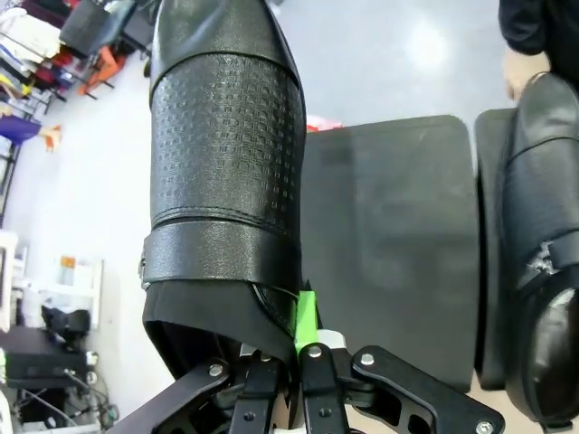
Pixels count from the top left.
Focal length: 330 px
<question>Please tell me the depth of the spot at pixel 505,352 as seen from the camera.</question>
<answer>~23 centimetres</answer>
<question>Please tell me the depth of the spot at pixel 499,86 as seen from the camera.</question>
<answer>~116 centimetres</answer>
<question>Please tell me the depth of the spot at pixel 64,61 as seen from the camera.</question>
<answer>~264 centimetres</answer>
